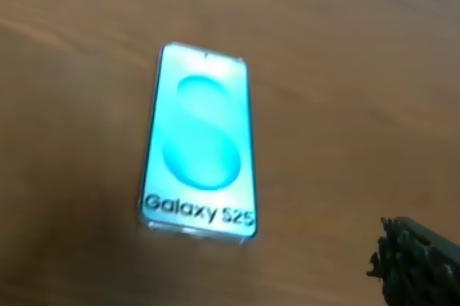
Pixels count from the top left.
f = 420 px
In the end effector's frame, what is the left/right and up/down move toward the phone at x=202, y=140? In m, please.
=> 0.015 metres right; 0.073 metres down.
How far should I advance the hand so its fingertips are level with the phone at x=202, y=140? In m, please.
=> Approx. 0.156 metres.
